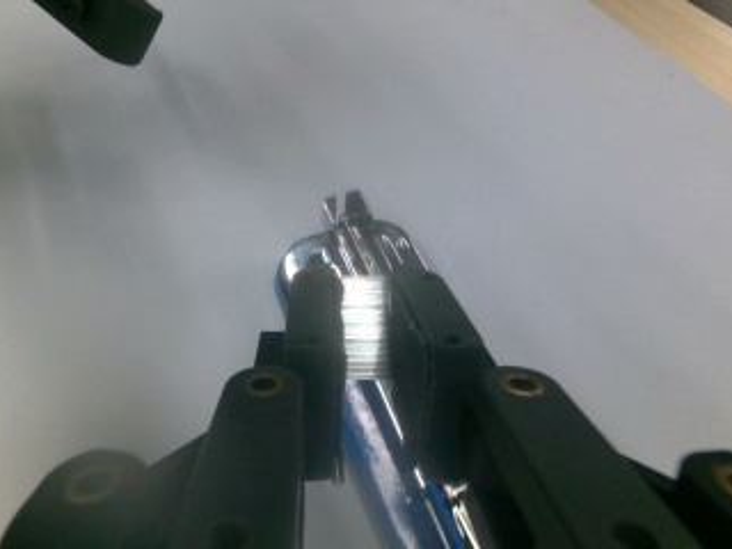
What's the camera depth reading for the stapler seen at (360, 328), in inches? A rough figure will do. Answer: 4 inches
How far from the surface at (714, 30) is the stapler seen at (360, 328), in inches? A rough figure will do. Answer: 15 inches
Guess how far the surface at (234, 282) is from the lens. (in inches) A rough figure will do. Answer: 8 inches
Taking depth into account, what's the distance between the surface at (376, 181) and the surface at (710, 442), in inches? A rough figure will do. Answer: 6 inches
Say which is nearer to the lens: the surface at (710, 442) or the surface at (376, 181). Answer: the surface at (710, 442)
Which is the more faraway one, the surface at (714, 30) or the surface at (673, 367)? Answer: the surface at (714, 30)
How much is the distance from the surface at (234, 282) to the surface at (271, 511), in inches? A rough figure will do. Answer: 6 inches
I need to know: is the surface at (271, 511) over 0.78 inches from the camera? Write 1 for yes and 0 for no. Answer: 1
